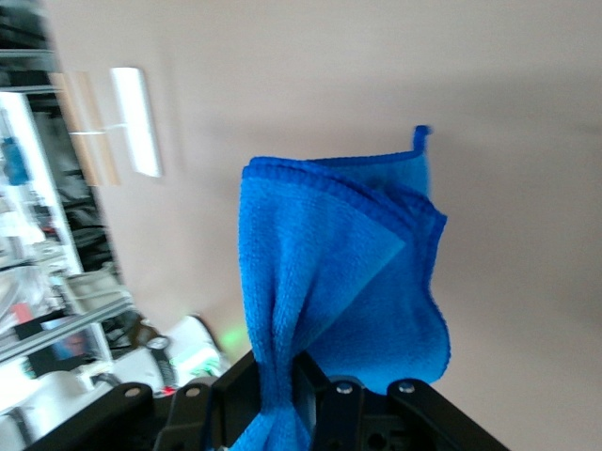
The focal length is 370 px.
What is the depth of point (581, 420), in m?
0.350
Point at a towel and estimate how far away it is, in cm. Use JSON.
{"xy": [339, 283], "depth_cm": 13.4}
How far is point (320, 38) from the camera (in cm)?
42.1
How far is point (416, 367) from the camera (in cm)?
14.9
